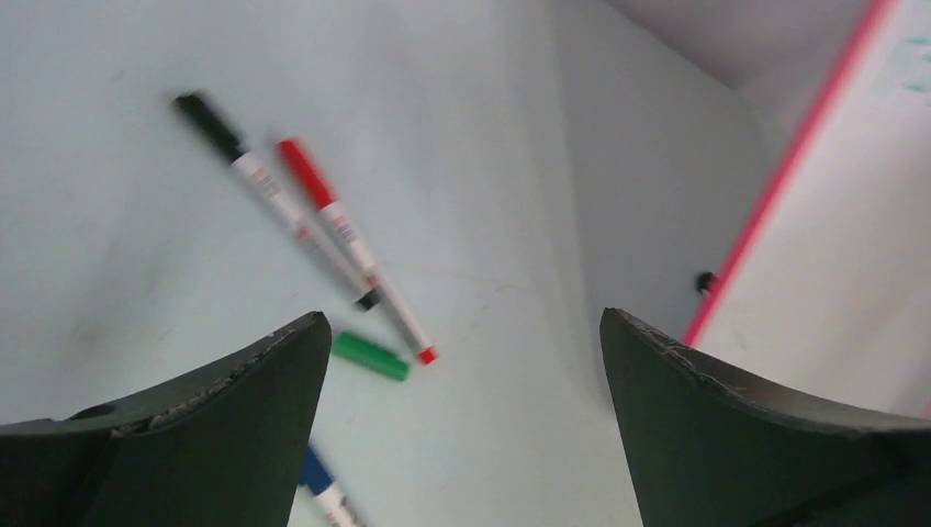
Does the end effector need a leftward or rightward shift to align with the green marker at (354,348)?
Left
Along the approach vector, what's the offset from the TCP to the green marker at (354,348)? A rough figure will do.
4 centimetres
